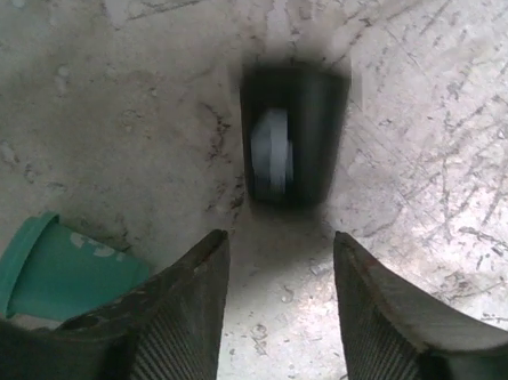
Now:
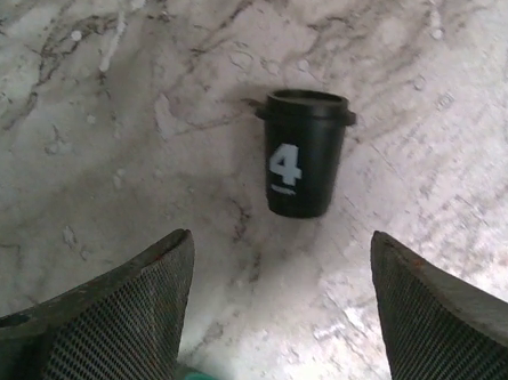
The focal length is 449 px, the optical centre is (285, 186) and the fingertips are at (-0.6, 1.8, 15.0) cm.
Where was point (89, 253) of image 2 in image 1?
[36, 175]
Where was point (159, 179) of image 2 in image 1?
[112, 80]
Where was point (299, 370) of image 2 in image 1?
[294, 309]
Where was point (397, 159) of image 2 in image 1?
[420, 47]
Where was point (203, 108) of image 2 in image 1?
out of view
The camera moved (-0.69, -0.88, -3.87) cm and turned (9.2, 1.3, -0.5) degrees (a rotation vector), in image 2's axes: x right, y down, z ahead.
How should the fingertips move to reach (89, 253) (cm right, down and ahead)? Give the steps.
Match in image 1: (36, 175)
Lens distortion: small
With the camera's turn undone = (36, 175) rotated by (-9.2, -1.3, 0.5) degrees = (20, 246)
Shift in x = 20 - 89 = -69 px
Pixels from centre = 20 - 285 = -265 px
Depth = (focal length · move right - pixels from centre · move ahead) / shift = (449 · (-0.69) - (-265) · (-3.87)) / (-69) = (-309.81 - 1025.55) / (-69) = -1335.36 / (-69) = 19.4 cm
Right of the camera = (x - centre x) · depth / focal length = (89 - 285) · 19.4 / 449 = -8.5 cm
Down from the camera = (y - centre y) · depth / focal length = (253 - 186) · 19.4 / 449 = 2.9 cm
From the fingertips = (right, down, depth) - fingertips = (-8.5, 2.9, 19.4) - (-0.6, 1.8, 15.0) = (-7.9, 1.1, 4.4) cm
Is that point where the fingertips would close? no
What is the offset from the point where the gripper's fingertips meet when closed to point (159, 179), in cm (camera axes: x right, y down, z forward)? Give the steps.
Match in image 1: (112, 80)
Lens distortion: small
With the camera's turn undone = (112, 80) rotated by (-9.2, -1.3, 0.5) degrees = (105, 152)
Shift in x = 105 - 159 = -54 px
Pixels from centre = 105 - 285 = -180 px
Depth = (focal length · move right - pixels from centre · move ahead) / shift = (449 · (-0.69) - (-180) · (-3.87)) / (-54) = (-309.81 - 696.6) / (-54) = -1006.41 / (-54) = 18.6 cm
Right of the camera = (x - centre x) · depth / focal length = (159 - 285) · 18.6 / 449 = -5.2 cm
Down from the camera = (y - centre y) · depth / focal length = (179 - 186) · 18.6 / 449 = -0.3 cm
From the fingertips = (right, down, depth) - fingertips = (-5.2, -0.3, 18.6) - (-0.6, 1.8, 15.0) = (-4.6, -2.1, 3.6) cm
Is that point where the fingertips would close? no
